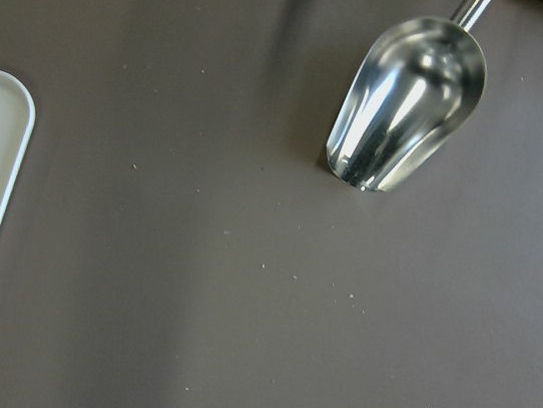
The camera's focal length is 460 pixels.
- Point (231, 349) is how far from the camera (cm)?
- About 39.4 centimeters.
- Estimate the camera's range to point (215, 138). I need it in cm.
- About 39.2 centimeters.
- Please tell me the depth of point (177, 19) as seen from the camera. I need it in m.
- About 0.390 meters.
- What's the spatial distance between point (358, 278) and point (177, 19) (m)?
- About 0.268 meters.
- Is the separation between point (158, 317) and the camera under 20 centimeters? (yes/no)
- No.
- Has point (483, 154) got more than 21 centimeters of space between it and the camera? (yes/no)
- Yes.
